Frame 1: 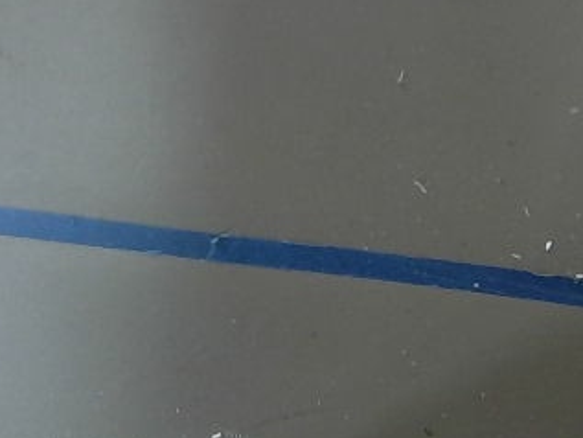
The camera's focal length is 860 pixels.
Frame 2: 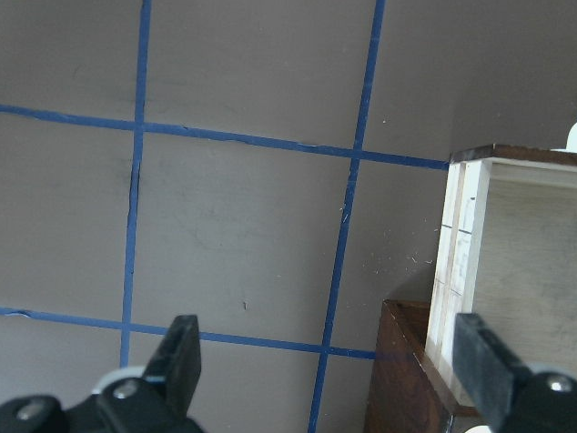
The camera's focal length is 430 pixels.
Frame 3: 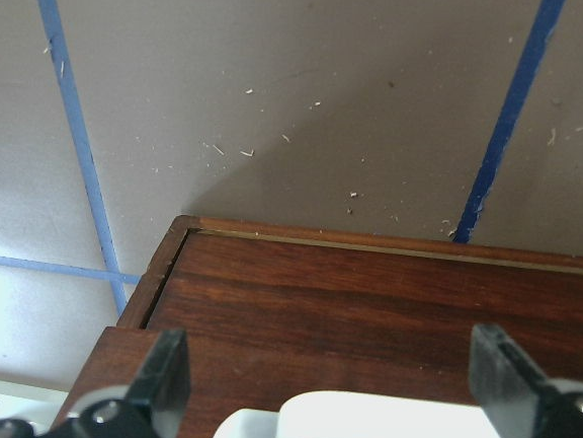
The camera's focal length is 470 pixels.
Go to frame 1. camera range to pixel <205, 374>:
29.1 centimetres
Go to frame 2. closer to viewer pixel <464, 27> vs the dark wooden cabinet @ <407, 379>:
the dark wooden cabinet @ <407, 379>
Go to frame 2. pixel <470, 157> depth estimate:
33.1 centimetres
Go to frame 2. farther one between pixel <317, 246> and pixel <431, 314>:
pixel <317, 246>
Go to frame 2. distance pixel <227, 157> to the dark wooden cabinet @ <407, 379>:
28.9 centimetres
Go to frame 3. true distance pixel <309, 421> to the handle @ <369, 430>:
2.3 centimetres
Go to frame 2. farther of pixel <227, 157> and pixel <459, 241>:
pixel <227, 157>
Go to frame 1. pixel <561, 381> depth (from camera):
28.1 centimetres
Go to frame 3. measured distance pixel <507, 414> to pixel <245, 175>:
20.3 centimetres
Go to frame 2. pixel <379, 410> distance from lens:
46.7 centimetres
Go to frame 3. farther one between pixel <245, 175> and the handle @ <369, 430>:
pixel <245, 175>
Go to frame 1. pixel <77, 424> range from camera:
30.4 centimetres
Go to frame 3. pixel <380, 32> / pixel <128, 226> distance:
20.8 centimetres
